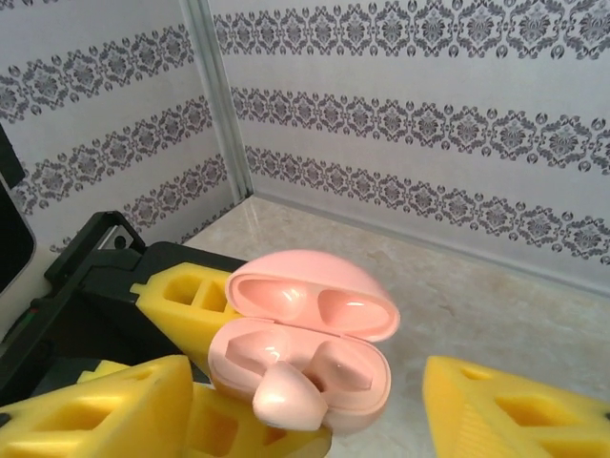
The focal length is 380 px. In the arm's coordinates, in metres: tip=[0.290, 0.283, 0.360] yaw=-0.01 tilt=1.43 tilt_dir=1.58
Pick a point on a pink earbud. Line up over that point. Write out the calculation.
Pink earbud: at (287, 395)
Spot straight below the gripper: (308, 376)
Error right in the picture ~ -0.003 m
Error up in the picture ~ -0.011 m
Picture right, in the arm's axes = (cos(yaw), sin(yaw)) = (cos(-0.01), sin(-0.01)) = (1.000, -0.010)
Picture up, in the arm's axes = (-sin(yaw), cos(yaw)) = (0.010, 1.000)
Move = error right * picture right + error up * picture up = -0.003 * (1.000, -0.010) + (-0.011) * (0.010, 1.000) = (-0.003, -0.011) m
Target = tip + move = (0.290, 0.283) + (-0.003, -0.011) = (0.287, 0.272) m
Distance to move = sqrt((-0.003)**2 + (-0.011)**2) = 0.011 m
Already lined up (within 0.02 m)? 0.011 < 0.02, so yes
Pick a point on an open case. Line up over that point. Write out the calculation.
Open case: at (315, 297)
Spot straight below the gripper: (308, 376)
Error right in the picture ~ 0.004 m
Error up in the picture ~ 0.016 m
Picture right, in the arm's axes = (cos(yaw), sin(yaw)) = (cos(-0.01), sin(-0.01)) = (1.000, -0.010)
Picture up, in the arm's axes = (-sin(yaw), cos(yaw)) = (0.010, 1.000)
Move = error right * picture right + error up * picture up = 0.004 * (1.000, -0.010) + 0.016 * (0.010, 1.000) = (0.004, 0.016) m
Target = tip + move = (0.290, 0.283) + (0.004, 0.016) = (0.294, 0.299) m
Distance to move = sqrt(0.004**2 + 0.016**2) = 0.016 m
Already lined up (within 0.02 m)? 0.016 < 0.02, so yes
